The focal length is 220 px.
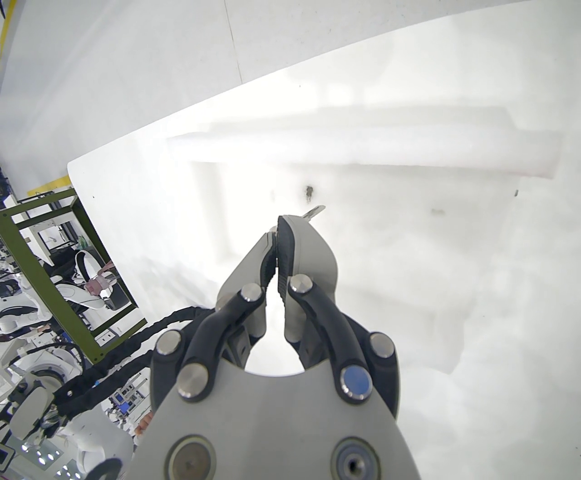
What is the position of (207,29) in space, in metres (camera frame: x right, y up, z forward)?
(-0.267, 0.748, 0.752)

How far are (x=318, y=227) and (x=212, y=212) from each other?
11.1cm

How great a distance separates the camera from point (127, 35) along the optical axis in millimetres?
953

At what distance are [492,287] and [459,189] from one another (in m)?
0.08

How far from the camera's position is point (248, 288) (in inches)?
3.37

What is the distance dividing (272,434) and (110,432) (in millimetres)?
743

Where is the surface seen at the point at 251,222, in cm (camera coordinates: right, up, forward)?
(-3.1, 1.0, 23.0)

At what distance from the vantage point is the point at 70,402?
0.24 metres

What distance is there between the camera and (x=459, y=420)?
0.21m

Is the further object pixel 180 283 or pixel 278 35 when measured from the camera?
pixel 278 35

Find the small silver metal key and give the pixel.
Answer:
[315, 212]

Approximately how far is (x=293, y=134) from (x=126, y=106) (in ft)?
4.80

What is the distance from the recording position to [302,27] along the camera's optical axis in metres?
0.62

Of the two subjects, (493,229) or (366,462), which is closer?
(366,462)

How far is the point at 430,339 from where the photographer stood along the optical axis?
192mm

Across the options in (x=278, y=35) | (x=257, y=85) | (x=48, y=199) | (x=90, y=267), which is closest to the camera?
(x=257, y=85)

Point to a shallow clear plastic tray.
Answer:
[372, 142]

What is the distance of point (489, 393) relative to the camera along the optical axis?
7.14 inches

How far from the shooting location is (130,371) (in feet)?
0.94
